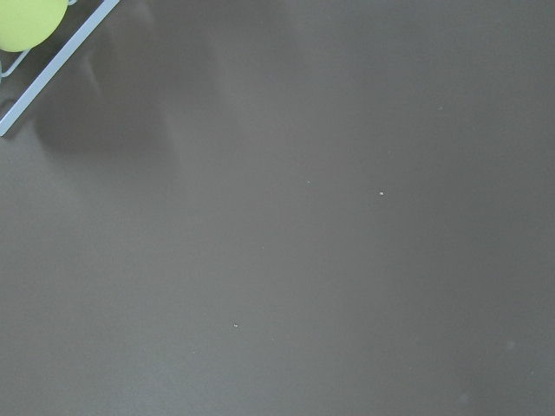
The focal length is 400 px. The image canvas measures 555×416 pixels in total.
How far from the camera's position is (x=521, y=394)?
376mm

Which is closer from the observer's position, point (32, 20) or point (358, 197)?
point (32, 20)

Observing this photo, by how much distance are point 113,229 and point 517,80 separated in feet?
1.304

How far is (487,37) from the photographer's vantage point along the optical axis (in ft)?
1.221

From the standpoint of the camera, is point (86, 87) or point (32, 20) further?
point (86, 87)

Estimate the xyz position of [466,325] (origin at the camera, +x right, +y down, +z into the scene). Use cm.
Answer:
(17.5, 10.7, 37.5)

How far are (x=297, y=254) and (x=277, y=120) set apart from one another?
125mm

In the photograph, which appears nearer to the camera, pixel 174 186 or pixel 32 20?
pixel 32 20

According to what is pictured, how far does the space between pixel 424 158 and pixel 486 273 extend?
0.122m

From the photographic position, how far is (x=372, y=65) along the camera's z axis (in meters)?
0.371

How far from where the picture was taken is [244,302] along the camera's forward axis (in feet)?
1.219

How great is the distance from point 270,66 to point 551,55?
0.862 ft

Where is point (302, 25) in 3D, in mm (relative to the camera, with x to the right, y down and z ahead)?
(22, -170, 370)

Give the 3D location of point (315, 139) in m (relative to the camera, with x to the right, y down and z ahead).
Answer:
(0.034, -0.066, 0.371)

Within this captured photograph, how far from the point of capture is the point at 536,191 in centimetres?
37.4

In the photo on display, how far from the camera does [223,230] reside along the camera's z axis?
37.0 centimetres

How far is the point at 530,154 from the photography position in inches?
14.72

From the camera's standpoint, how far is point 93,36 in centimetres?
36.7

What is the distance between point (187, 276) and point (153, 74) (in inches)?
7.41

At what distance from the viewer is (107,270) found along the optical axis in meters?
0.369

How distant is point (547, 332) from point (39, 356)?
0.472 m
